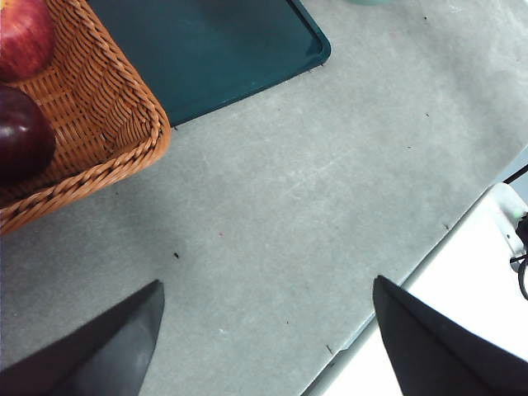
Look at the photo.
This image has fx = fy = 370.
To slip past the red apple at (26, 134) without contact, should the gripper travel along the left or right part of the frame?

right

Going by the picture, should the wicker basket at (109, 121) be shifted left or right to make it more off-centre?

left

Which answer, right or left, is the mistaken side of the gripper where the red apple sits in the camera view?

right

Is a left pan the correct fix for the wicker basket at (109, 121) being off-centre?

yes

